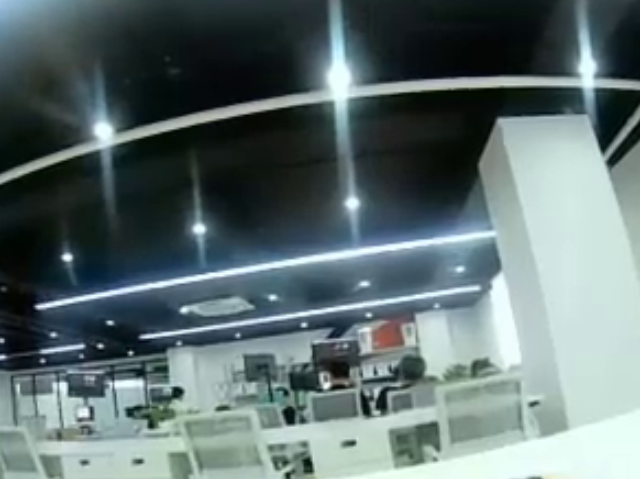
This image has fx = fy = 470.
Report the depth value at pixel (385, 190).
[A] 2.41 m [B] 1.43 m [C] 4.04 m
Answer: C
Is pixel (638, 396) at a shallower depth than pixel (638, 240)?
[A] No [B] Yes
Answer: B
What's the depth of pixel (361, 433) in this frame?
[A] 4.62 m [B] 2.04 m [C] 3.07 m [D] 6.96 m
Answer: B
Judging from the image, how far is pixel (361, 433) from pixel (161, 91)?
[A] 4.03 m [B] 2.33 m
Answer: B
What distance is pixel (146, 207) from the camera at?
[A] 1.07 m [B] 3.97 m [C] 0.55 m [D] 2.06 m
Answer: B
